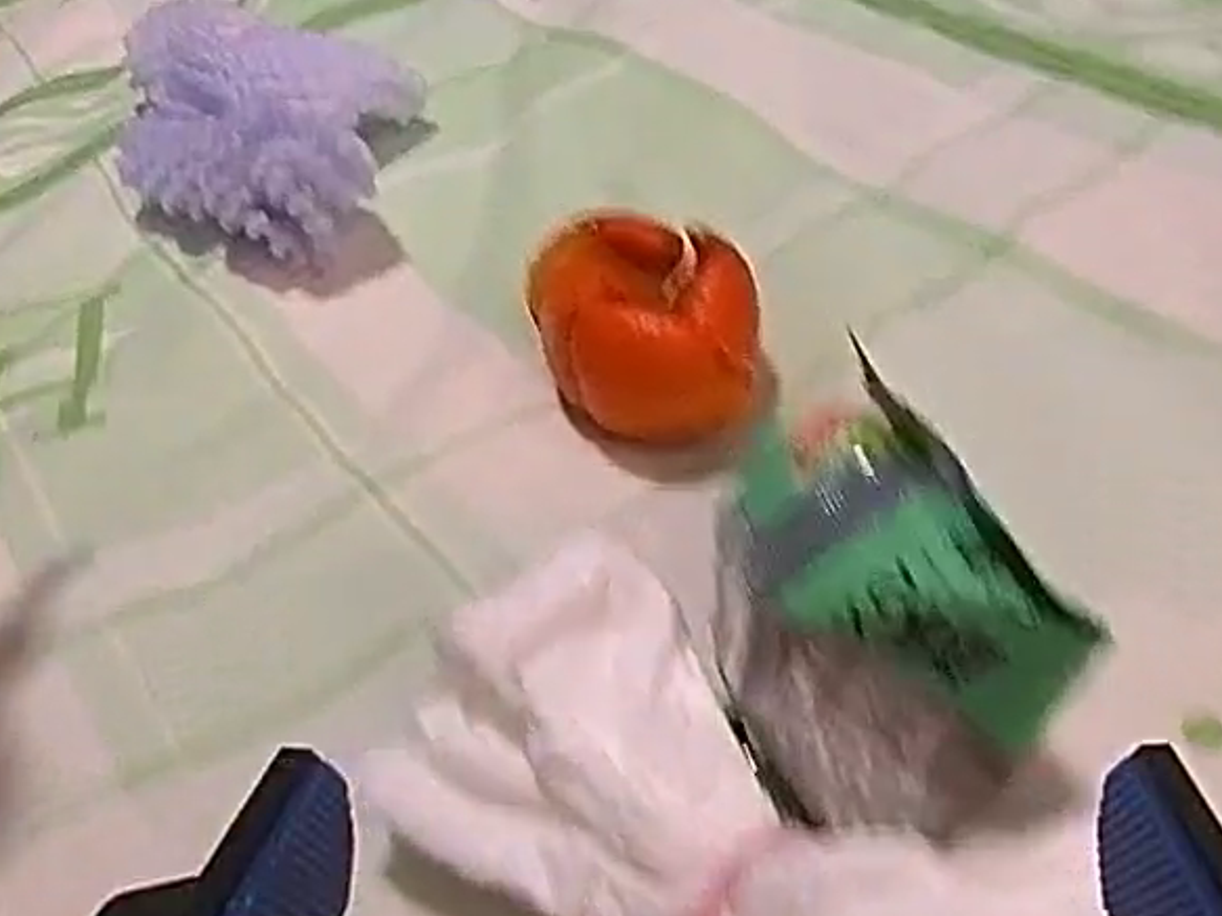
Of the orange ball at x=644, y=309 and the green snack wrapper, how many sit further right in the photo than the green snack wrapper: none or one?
None.
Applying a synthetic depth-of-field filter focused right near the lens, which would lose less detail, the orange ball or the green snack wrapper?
The green snack wrapper.
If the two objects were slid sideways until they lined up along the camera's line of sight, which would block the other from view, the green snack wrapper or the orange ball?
The green snack wrapper.
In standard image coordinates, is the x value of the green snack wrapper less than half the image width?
No.
